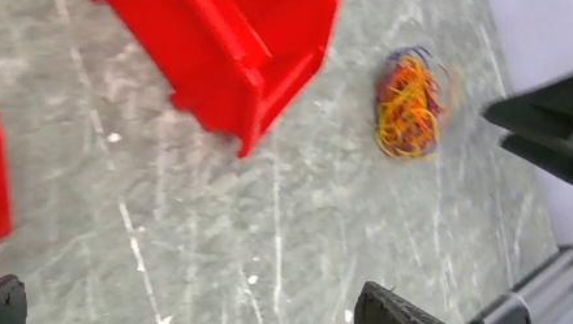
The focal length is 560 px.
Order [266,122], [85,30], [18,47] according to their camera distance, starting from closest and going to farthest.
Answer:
[18,47]
[85,30]
[266,122]

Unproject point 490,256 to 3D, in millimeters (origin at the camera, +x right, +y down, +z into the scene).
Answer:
(223, 107, 649)

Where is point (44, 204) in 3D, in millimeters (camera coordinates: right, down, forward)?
(-140, 24, 311)

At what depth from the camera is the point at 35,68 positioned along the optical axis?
32.7 cm

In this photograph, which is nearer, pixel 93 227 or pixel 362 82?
pixel 93 227

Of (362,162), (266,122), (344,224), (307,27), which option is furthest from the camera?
(362,162)

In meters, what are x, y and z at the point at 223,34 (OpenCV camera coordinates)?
(-0.038, -0.073, 0.331)

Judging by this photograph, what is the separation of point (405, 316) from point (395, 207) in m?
0.438

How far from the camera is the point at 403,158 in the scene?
57.0 cm

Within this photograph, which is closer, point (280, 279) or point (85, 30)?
point (85, 30)

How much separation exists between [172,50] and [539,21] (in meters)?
0.585

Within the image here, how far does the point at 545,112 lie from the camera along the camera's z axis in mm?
469

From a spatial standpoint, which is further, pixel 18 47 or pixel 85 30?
pixel 85 30

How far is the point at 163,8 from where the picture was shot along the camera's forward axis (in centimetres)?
34.8

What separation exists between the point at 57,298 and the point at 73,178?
7.2 centimetres

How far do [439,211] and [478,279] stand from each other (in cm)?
9.2

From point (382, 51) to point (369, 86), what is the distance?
0.164 feet

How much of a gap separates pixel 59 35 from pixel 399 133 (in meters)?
0.314

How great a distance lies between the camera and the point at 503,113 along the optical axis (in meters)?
0.481

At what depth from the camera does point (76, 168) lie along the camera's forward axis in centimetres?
33.0

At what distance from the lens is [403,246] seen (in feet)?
1.775

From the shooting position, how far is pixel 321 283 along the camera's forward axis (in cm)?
45.5

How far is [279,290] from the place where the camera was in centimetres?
42.1
